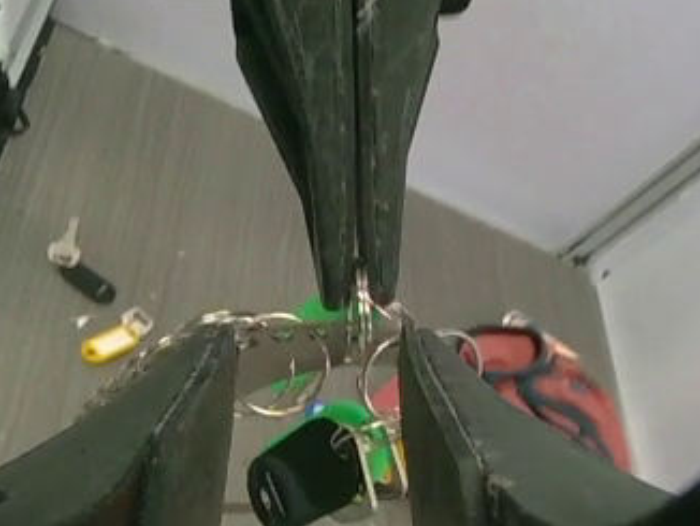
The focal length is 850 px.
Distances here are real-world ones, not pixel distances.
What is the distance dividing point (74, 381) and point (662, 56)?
0.684m

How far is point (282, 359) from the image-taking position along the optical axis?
0.565 feet

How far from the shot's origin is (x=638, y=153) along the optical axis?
1.008m

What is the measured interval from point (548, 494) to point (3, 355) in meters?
0.584

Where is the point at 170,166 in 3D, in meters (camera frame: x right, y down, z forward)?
(-0.169, -0.091, 0.787)

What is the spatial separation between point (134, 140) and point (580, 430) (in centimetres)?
49.1

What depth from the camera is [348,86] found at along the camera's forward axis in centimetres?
16.2

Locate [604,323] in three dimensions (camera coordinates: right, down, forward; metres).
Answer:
(0.308, 0.072, 1.033)

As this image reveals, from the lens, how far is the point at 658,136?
98.7 centimetres

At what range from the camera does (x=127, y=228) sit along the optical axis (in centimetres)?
71.8

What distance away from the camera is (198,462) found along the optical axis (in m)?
0.105

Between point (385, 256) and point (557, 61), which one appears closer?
point (385, 256)

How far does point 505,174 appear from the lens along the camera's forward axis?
1035mm

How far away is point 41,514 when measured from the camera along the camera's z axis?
0.068 metres

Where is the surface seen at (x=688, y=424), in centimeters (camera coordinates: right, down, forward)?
(35.7, 17.0, 90.2)

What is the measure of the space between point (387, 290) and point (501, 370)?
1.970 feet

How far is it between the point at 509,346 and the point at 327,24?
0.668 meters

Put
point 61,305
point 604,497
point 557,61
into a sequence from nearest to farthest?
point 604,497
point 61,305
point 557,61

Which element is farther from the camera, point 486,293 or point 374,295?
point 486,293

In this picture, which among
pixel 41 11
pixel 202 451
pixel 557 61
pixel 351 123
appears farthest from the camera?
pixel 557 61

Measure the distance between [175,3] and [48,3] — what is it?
12.5 centimetres

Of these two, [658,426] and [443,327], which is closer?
[443,327]

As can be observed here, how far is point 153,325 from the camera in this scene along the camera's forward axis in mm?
676
